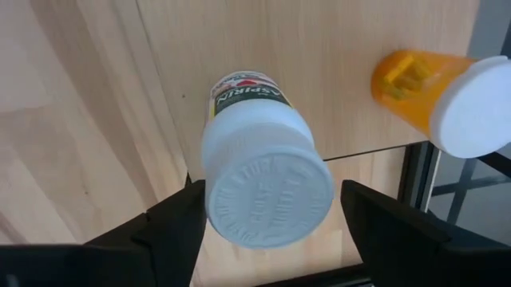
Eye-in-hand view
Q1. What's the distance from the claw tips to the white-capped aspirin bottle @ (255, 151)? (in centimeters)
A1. 3.7 cm

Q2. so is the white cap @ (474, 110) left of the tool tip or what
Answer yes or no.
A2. no

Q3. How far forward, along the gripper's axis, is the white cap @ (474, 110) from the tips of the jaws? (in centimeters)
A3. 2.0 cm

